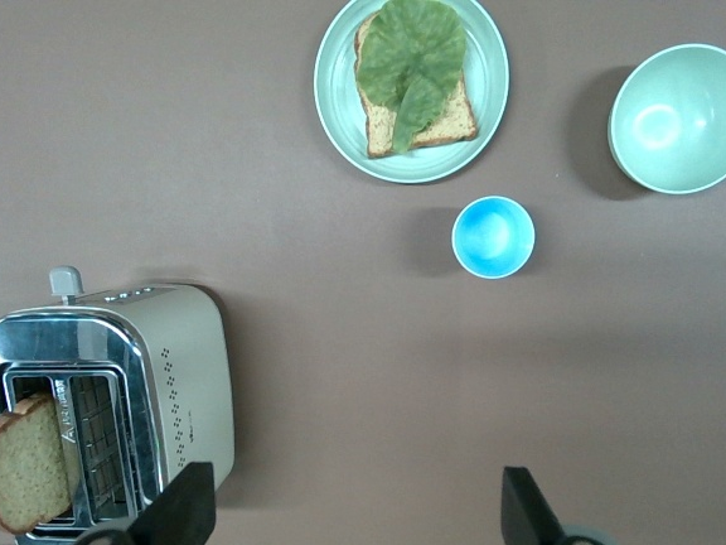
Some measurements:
Need to align with the plate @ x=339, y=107: what's my horizontal and vertical correction, in cm?
Answer: Left by 4.3 cm / up by 24.2 cm
Report fingertip-to-toaster range. Use cm.
Answer: 31.4 cm
Where is the bread slice @ x=25, y=492 vertically relative to where my hand is pointing, in the wrist camera image, in cm?
Answer: Down by 11.2 cm
How far in the gripper's pointing direction does the bread slice @ x=25, y=492 lie beyond the fingertips, in cm?
Answer: 23.1 cm
left shift needed to align gripper with the bread slice @ x=25, y=492?
Answer: Yes
how much further does the gripper need to advance to be level with the plate
Use cm.
Answer: 37.2 cm
